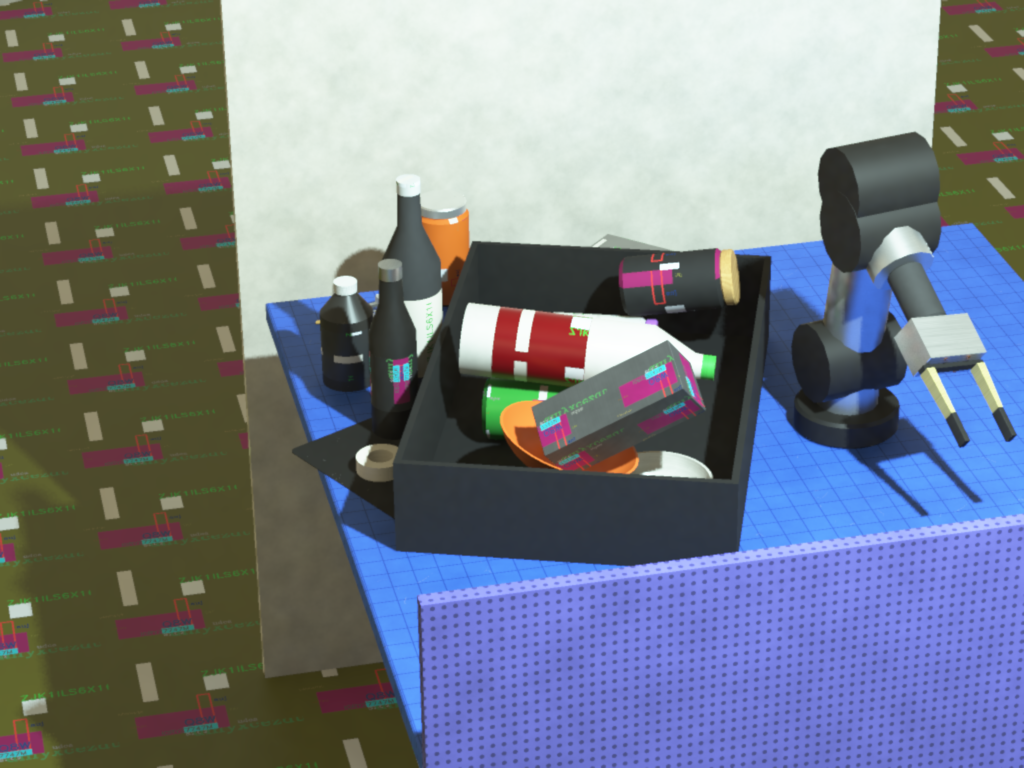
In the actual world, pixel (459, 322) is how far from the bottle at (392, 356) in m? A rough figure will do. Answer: Approximately 0.2m.
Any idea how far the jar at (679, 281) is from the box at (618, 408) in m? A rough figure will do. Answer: Just about 0.4m.
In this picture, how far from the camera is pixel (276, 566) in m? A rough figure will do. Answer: Its depth is about 4.4m.
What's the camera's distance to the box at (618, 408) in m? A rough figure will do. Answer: Estimated at 3.3m.
